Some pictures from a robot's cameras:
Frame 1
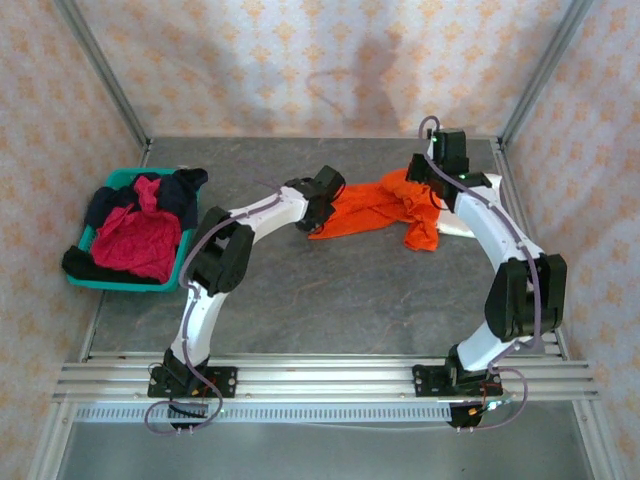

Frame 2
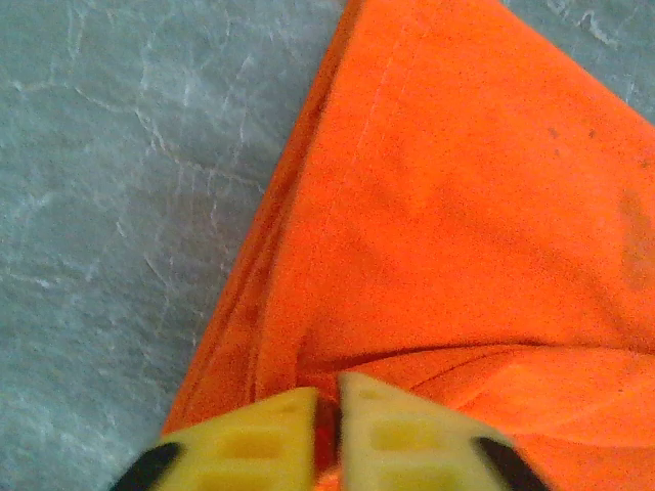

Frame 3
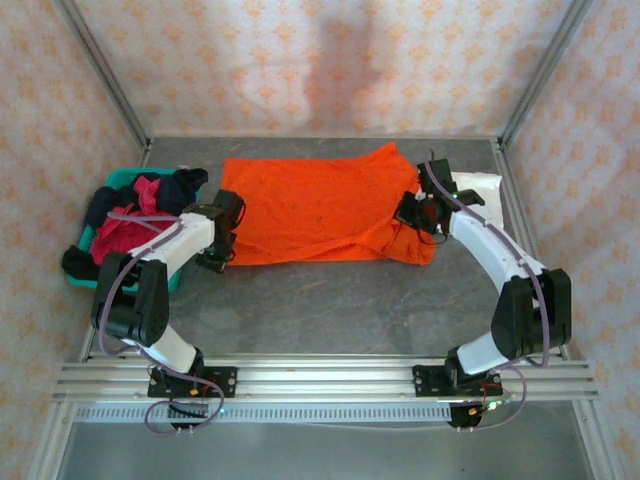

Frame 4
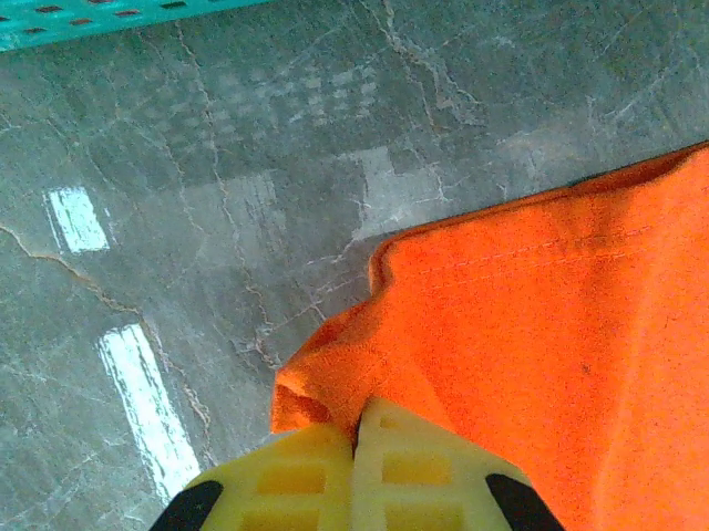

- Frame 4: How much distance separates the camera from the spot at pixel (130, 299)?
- 12.9 centimeters
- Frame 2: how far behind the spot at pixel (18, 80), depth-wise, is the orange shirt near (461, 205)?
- 2.6 centimeters
